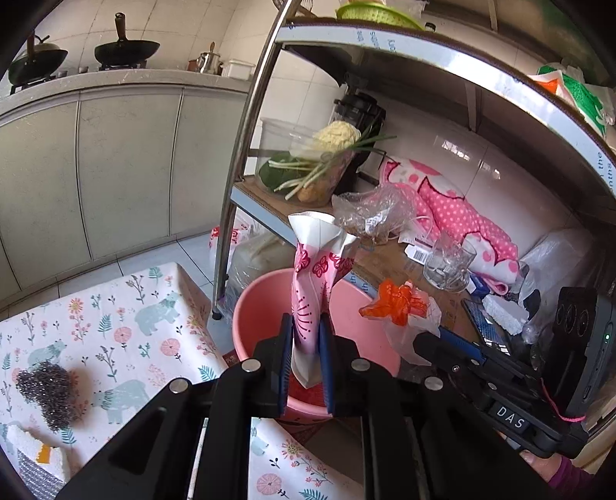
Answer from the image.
What is the distance between the camera and the pink bucket located at (x=246, y=308) (centimeters)?
That's 28.8 centimetres.
Could you tell me how far apart the pink bucket located at (x=246, y=308) and the spot at (x=477, y=247) really are (centimeters)?
About 52.7 centimetres, straight-line.
Give me the depth of the spot at (x=144, y=231). (in centimeters)
Estimated at 84.0 centimetres.
For this image, determine the depth of the spot at (x=230, y=186). (in centimeters)
It's roughly 52.1 centimetres from the lens.
